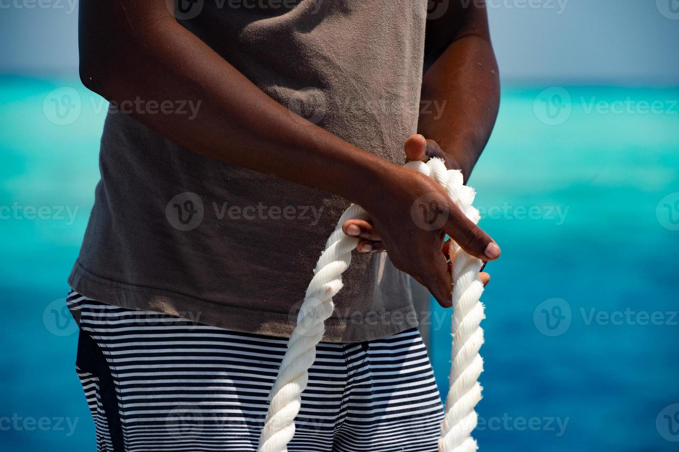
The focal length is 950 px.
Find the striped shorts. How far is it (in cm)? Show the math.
Position in the image: (237, 381)
Edge pixels: (77, 371), (441, 406)
Size in pixels = sqrt((441 - 77)^2 + (406 - 371)^2) = 366 px
Real size ≈ 37.0 cm
Depth = focal length * real size / size in pixels = 950 * 37.0 / 366 = 96.0 cm
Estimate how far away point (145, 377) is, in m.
0.94
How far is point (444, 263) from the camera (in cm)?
87.4
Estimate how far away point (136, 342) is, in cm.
94.1
